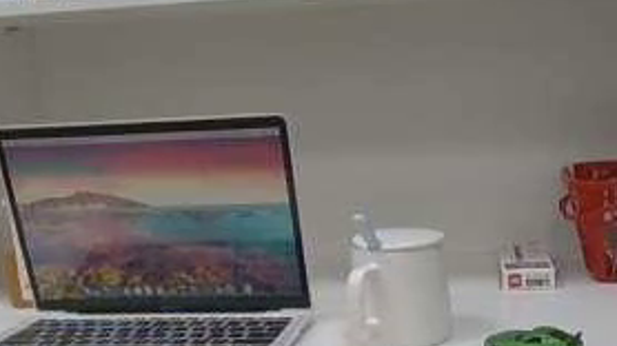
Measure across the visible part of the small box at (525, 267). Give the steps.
True size ≈ 6.1 cm
Edges: (500, 267), (555, 267)
Apparent size = 555 - 500 = 55 px
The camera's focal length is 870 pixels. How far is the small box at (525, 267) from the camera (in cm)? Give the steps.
Distance from the camera = focal length · true size / apparent size = 870 · 6.1 / 55 = 96.5 cm
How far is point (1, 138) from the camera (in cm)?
85.4
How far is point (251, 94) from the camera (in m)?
1.154
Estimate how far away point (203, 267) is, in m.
0.873
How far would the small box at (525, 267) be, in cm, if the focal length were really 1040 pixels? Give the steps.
Distance from the camera = focal length · true size / apparent size = 1040 · 6.1 / 55 = 115.3 cm
